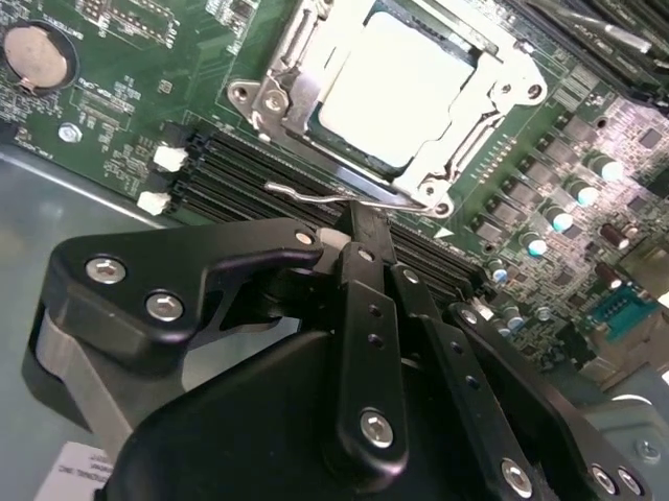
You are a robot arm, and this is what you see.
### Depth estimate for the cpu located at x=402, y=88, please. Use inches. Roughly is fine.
That's 6 inches.

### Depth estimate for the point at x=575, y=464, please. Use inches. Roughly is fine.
That's 3 inches.

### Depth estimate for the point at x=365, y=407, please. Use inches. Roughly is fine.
That's 3 inches.

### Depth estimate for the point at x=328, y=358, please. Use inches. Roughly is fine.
That's 3 inches.

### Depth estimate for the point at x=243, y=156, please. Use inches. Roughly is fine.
That's 6 inches.

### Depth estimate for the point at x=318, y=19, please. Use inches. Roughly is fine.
That's 5 inches.

